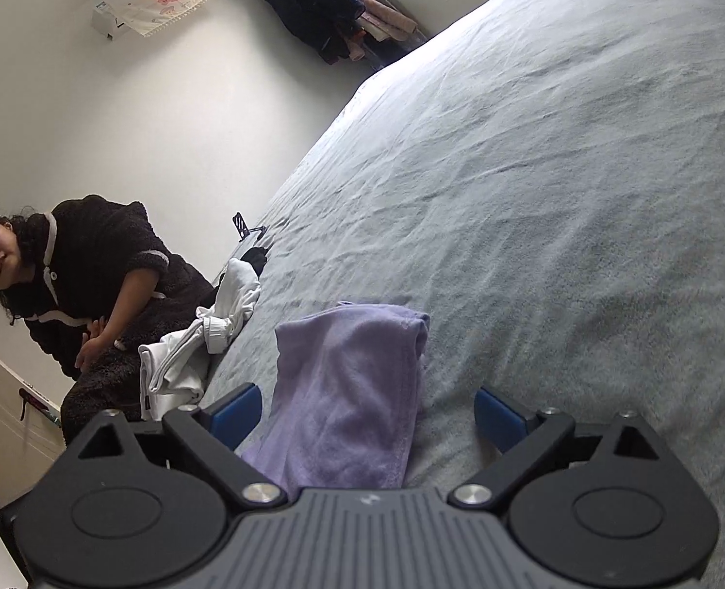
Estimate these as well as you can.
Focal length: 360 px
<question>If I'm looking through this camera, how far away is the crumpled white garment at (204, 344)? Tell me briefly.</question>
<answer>From the lens, the crumpled white garment at (204, 344) is about 22.3 inches away.</answer>
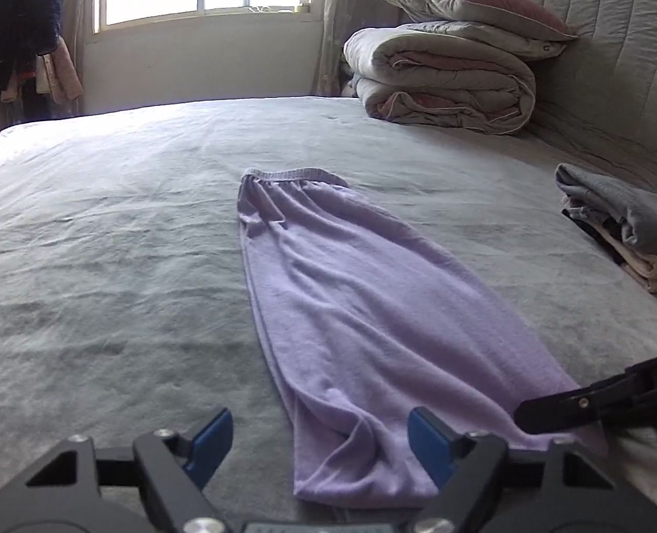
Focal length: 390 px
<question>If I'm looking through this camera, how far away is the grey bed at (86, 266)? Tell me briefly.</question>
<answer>From the lens, the grey bed at (86, 266) is about 11.7 inches away.</answer>
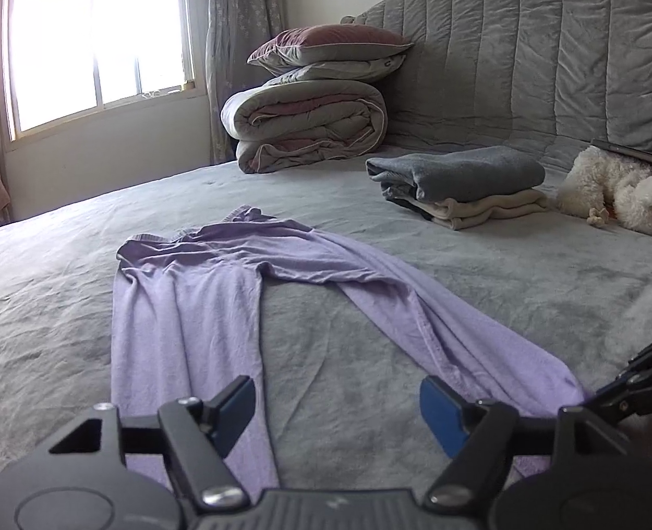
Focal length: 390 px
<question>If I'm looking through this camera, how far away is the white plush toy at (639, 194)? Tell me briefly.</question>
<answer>From the lens, the white plush toy at (639, 194) is about 15.8 inches away.</answer>
